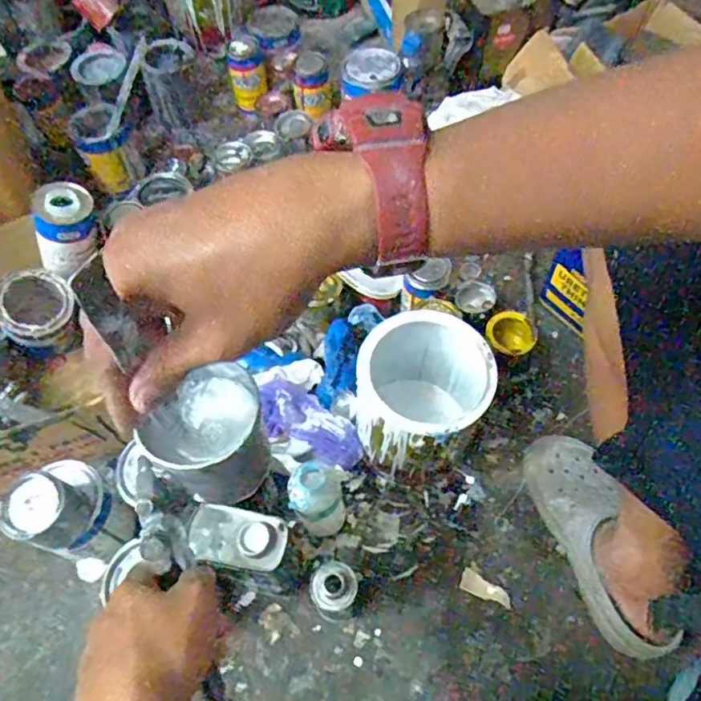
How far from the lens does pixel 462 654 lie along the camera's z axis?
0.737 m

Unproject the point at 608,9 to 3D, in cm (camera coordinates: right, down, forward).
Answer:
(52.7, -69.8, 121.6)

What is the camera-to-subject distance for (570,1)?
1.206 m

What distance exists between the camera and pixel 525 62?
1095mm

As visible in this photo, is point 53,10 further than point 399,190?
Yes

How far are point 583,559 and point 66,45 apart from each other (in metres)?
1.291

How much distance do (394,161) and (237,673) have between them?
2.295 ft

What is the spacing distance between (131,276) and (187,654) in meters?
0.208

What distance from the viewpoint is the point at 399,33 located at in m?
1.248

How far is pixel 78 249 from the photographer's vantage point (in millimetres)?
893

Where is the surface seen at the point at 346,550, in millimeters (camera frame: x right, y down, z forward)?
(-5, 271, 804)

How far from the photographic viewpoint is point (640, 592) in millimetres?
657

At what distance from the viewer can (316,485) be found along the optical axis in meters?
0.663

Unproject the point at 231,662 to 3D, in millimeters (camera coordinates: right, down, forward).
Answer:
(-148, 386, 737)

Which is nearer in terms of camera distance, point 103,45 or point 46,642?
point 46,642

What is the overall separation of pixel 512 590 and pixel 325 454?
29.9 centimetres

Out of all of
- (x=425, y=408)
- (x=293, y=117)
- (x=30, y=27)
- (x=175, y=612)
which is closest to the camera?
(x=175, y=612)

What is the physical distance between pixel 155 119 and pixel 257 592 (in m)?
0.898

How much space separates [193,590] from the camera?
1.160ft

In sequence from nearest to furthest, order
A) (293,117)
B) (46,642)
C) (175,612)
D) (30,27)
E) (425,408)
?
(175,612) → (46,642) → (425,408) → (293,117) → (30,27)

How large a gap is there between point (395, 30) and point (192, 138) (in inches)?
18.95

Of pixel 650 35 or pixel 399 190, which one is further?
pixel 650 35

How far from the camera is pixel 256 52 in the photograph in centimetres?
115.3
